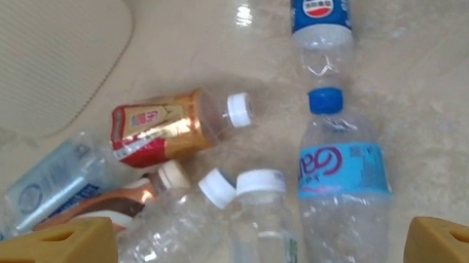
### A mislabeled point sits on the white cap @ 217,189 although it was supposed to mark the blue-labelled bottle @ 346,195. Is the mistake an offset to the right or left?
left

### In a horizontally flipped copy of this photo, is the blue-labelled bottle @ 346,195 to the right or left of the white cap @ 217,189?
left

